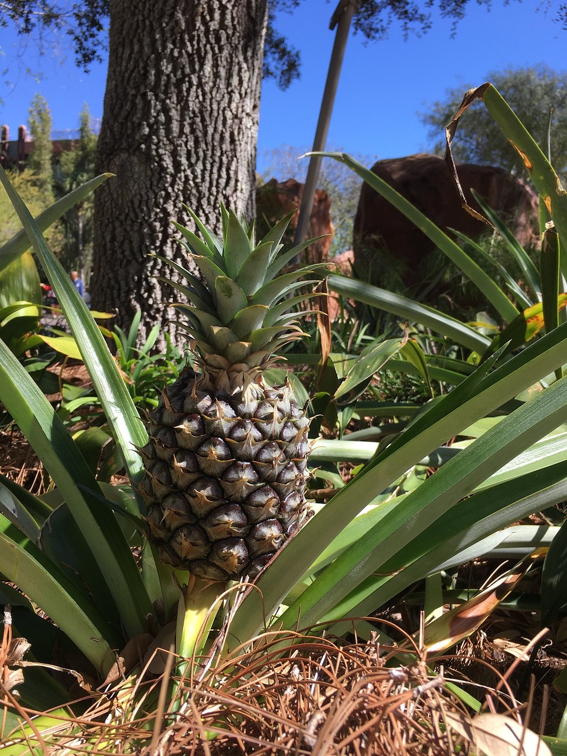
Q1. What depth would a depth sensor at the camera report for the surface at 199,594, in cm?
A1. The depth is 44.4 cm.

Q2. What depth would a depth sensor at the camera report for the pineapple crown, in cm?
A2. The depth is 44.3 cm.

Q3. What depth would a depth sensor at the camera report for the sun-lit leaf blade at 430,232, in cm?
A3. The depth is 72.6 cm.

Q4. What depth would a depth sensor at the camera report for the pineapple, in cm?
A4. The depth is 43.7 cm.

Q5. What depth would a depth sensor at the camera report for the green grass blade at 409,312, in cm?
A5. The depth is 71.1 cm.

